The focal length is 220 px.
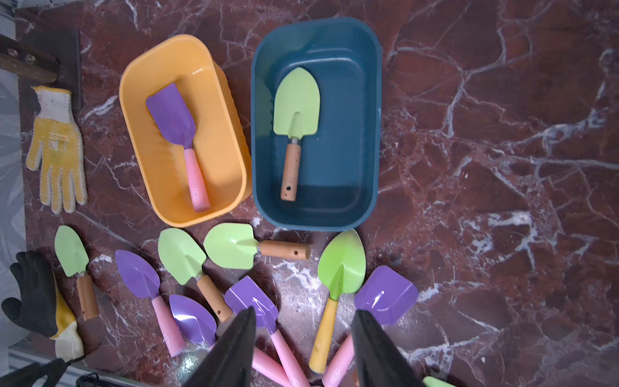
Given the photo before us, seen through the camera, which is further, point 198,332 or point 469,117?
point 198,332

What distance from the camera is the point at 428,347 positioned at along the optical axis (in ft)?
1.089

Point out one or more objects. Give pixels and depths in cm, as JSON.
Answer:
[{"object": "yellow-orange tub", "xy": [151, 174], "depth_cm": 34.3}, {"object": "square-bladed purple shovel", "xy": [171, 114], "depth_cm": 37.0}]

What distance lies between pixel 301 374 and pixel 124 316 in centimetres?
37.7

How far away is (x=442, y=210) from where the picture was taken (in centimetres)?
31.7

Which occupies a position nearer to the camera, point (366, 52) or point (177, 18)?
point (366, 52)

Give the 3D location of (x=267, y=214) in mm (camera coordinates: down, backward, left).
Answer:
(25, -303, 49)

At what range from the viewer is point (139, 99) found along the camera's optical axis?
13.99 inches

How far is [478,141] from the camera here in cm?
30.2

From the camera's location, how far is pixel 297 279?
367mm

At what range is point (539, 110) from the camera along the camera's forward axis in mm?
286

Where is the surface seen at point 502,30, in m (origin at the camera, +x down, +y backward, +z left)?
(-0.202, -0.288, -0.265)

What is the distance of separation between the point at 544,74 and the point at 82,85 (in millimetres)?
764

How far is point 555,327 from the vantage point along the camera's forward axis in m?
0.298

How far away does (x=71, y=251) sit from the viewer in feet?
1.494

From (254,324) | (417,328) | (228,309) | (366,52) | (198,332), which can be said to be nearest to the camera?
(254,324)

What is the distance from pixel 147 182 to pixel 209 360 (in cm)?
34.7

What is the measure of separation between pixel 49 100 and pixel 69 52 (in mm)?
96
